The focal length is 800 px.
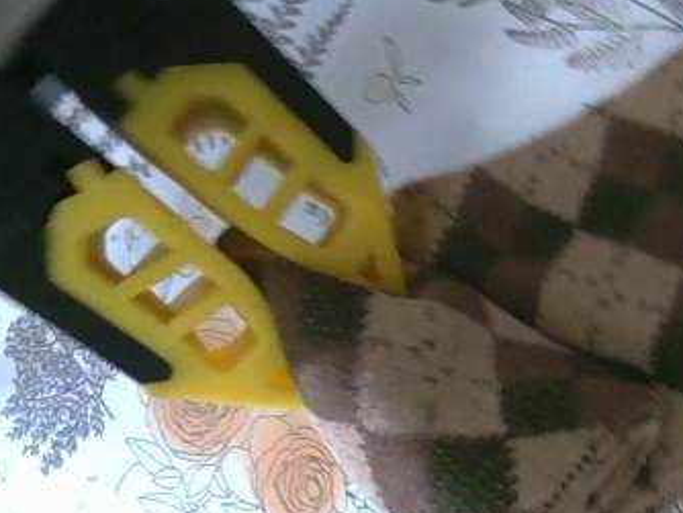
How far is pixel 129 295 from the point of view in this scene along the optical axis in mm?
131

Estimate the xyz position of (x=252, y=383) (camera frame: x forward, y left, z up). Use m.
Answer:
(0.143, 0.016, -0.023)

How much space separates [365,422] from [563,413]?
0.031 m

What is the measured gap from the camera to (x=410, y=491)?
0.119 meters

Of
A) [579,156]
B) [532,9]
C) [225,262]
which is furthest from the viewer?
[532,9]

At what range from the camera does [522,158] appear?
0.168m

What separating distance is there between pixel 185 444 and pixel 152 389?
0.274 feet

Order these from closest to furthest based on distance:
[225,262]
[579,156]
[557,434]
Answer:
[557,434], [225,262], [579,156]

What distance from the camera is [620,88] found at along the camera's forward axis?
0.165 metres

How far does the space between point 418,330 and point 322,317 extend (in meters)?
0.016

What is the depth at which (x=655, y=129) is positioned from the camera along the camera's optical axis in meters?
0.152

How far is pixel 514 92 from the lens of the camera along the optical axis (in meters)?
0.182

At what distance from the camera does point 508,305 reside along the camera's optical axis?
0.499 ft

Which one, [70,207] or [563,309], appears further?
[563,309]

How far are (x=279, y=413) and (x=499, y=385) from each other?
0.087 m

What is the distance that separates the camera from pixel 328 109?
138 mm

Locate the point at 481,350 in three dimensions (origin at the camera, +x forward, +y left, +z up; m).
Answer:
(0.132, -0.023, -0.016)

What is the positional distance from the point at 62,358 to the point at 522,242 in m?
0.158

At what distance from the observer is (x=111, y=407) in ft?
0.770

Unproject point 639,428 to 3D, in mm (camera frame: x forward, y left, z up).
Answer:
(117, -46, -26)

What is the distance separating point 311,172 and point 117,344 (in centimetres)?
4.3

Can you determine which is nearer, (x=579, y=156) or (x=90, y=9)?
(x=90, y=9)

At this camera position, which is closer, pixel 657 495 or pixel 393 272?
pixel 657 495
